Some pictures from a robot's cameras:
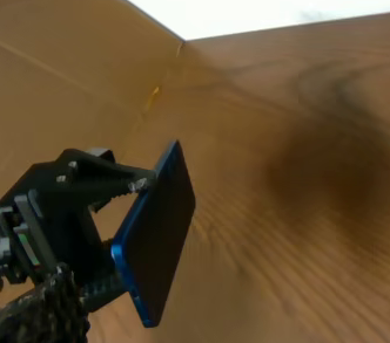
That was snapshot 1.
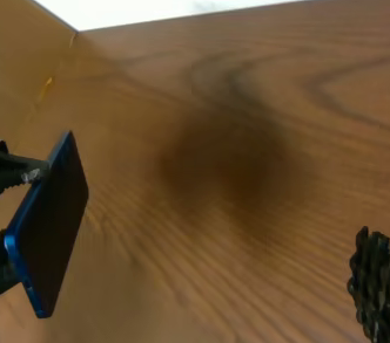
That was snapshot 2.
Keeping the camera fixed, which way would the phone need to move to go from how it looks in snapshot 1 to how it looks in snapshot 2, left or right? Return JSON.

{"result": "left"}

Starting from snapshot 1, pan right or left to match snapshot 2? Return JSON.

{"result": "right"}

